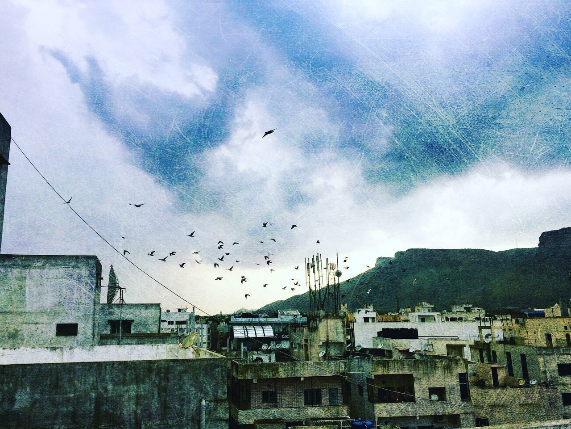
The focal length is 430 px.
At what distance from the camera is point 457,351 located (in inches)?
1575

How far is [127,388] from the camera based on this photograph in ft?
36.5

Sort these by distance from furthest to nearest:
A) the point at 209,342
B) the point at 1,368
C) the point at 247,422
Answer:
the point at 209,342, the point at 247,422, the point at 1,368

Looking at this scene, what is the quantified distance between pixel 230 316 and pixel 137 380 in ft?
188

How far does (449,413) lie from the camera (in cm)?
2714

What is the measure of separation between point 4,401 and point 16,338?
731 centimetres

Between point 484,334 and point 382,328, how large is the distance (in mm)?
13746

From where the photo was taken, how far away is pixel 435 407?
27188mm

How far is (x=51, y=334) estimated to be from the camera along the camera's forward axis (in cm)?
1694

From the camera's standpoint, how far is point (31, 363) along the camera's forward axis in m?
11.1

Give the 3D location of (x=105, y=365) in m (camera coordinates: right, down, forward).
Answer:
(-4.65, 3.88, 11.07)

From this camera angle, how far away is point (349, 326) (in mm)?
58938

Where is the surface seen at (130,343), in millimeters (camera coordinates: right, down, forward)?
(-8974, 7450, 24875)

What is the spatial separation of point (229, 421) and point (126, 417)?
20.3m

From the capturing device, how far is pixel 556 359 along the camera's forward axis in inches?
1257

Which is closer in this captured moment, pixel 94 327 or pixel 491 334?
pixel 94 327

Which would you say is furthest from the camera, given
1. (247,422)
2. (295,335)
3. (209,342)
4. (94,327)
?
(209,342)

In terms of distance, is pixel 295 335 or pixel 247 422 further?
pixel 295 335

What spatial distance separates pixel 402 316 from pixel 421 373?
44.3m

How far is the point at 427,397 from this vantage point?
27.3m

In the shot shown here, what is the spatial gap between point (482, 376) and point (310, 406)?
1341 centimetres

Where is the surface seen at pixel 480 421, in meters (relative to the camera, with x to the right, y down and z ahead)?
(13.02, 13.80, 28.67)
